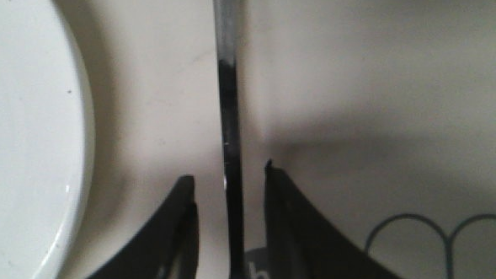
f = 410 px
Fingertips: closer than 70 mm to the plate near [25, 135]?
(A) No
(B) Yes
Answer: (A)
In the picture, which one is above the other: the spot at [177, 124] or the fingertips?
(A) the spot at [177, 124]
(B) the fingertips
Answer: (A)
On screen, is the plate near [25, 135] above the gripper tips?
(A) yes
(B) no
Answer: (A)
